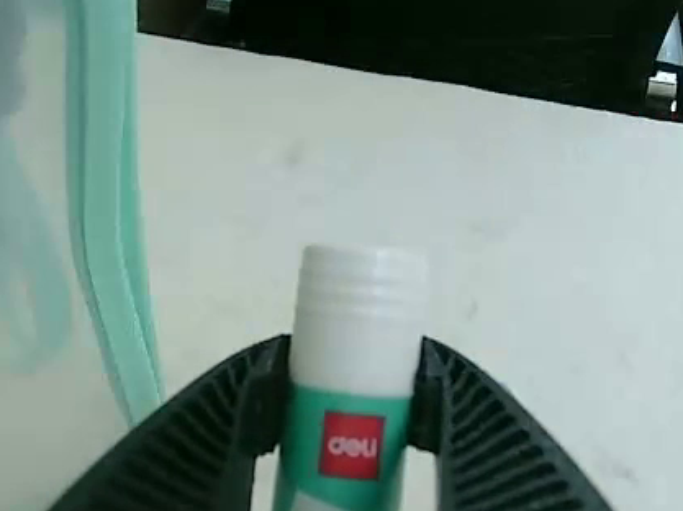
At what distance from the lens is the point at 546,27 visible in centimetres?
65.2

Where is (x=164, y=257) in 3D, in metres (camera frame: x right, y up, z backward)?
(-0.084, -0.001, -0.355)

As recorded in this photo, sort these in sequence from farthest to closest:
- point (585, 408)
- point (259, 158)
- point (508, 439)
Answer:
point (259, 158) > point (585, 408) > point (508, 439)

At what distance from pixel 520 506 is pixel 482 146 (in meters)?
0.371

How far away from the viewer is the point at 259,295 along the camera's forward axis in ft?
1.117

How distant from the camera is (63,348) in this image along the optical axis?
0.307 meters

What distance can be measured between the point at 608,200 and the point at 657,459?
0.168m

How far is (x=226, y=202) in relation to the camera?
388mm

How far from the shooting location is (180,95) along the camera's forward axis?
1.515 feet

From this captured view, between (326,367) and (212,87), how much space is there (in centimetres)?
37.9

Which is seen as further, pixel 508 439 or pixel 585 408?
pixel 585 408

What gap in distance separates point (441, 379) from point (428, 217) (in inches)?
10.78

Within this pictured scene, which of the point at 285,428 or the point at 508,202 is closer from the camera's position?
the point at 285,428

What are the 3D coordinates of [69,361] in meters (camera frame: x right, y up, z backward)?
(-0.109, -0.043, -0.303)

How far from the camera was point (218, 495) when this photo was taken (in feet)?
0.313

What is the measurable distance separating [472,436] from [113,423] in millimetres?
210

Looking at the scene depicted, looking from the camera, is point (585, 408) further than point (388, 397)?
Yes

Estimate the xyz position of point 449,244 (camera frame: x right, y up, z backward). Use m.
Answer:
(0.055, 0.005, -0.376)

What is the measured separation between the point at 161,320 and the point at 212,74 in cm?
21.5

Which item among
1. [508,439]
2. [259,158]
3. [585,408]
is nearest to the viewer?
[508,439]

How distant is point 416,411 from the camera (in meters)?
0.128

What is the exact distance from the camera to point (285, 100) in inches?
18.34

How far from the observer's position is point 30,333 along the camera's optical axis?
1.024 feet
